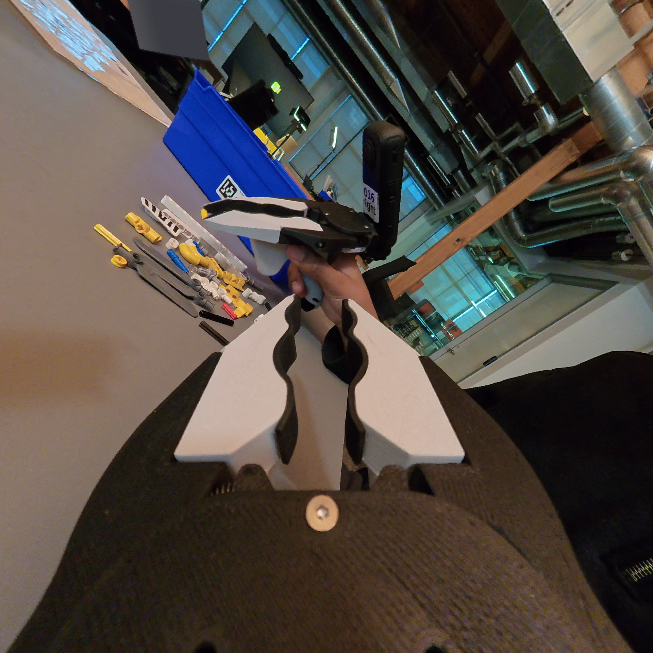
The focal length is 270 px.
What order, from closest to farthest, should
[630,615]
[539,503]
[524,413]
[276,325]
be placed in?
[539,503] < [276,325] < [630,615] < [524,413]

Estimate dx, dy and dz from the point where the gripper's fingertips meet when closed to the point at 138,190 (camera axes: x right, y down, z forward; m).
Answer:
(-0.172, -0.110, 0.098)

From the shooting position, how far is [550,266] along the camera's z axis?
11.597 feet

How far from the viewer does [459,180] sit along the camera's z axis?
14.906ft

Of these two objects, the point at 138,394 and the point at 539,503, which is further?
the point at 138,394

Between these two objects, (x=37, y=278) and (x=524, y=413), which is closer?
(x=37, y=278)

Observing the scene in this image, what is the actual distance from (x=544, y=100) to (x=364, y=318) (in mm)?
3434

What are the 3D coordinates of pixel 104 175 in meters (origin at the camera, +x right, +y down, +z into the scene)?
(-0.180, -0.122, 0.222)

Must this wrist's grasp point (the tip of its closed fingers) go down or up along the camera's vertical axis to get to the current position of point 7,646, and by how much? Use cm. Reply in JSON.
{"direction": "down", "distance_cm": 9.1}

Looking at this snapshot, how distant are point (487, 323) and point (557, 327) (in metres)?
1.09

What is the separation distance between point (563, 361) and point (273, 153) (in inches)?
157.21

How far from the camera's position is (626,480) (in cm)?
20.3

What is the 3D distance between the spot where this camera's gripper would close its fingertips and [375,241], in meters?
0.16

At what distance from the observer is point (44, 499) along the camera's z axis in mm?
84

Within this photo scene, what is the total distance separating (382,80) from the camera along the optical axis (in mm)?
4329

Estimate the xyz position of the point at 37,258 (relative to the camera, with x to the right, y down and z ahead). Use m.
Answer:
(-0.140, -0.033, 0.132)

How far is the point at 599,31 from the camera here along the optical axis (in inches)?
68.01

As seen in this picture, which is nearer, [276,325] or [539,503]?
[539,503]

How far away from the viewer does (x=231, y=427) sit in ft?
0.23

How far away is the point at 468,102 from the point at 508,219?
1618mm

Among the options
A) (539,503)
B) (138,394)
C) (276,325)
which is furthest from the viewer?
(138,394)

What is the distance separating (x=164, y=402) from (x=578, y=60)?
9.667ft

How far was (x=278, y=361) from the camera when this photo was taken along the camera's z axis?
9.3cm

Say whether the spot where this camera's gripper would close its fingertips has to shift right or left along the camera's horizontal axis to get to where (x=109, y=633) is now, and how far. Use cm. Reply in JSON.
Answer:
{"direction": "left", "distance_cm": 3.0}

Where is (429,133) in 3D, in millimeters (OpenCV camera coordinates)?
(1664, -3112, 4417)

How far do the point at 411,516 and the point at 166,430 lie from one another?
0.06 metres

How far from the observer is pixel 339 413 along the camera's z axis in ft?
0.92
